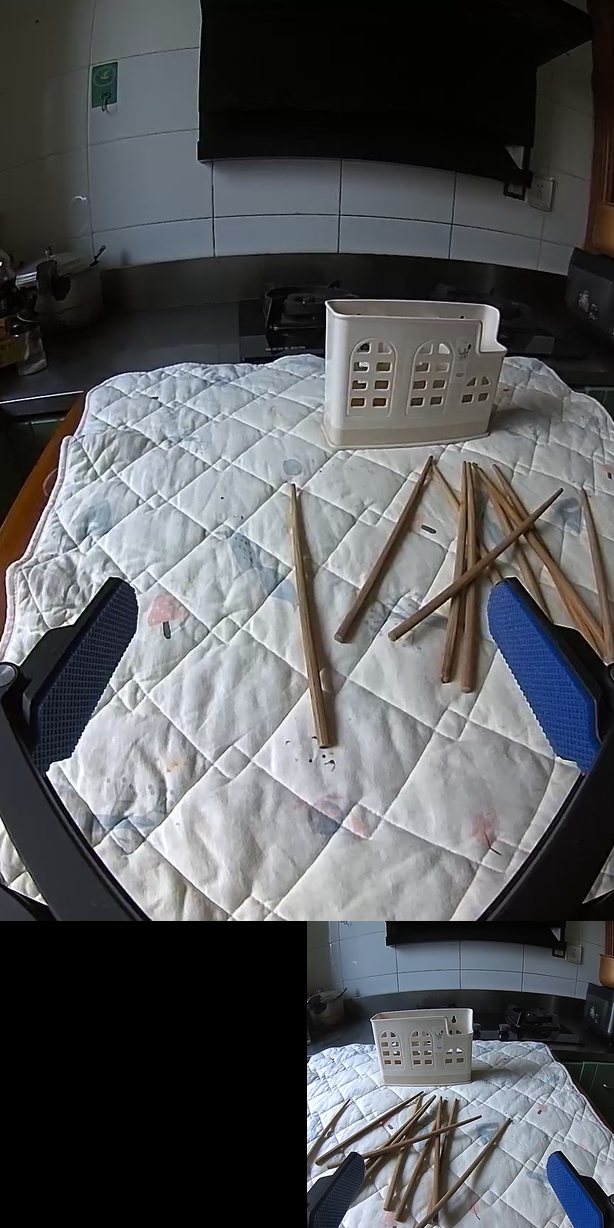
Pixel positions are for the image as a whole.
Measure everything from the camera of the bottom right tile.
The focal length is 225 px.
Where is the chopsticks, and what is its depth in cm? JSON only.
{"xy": [416, 1140], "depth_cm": 30.9}
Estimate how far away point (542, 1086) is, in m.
0.45
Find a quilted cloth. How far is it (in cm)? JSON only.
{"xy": [527, 1098], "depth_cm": 41.6}
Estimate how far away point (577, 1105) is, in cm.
38.4
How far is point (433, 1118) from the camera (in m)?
0.38
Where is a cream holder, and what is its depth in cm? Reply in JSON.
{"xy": [423, 1047], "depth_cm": 41.9}
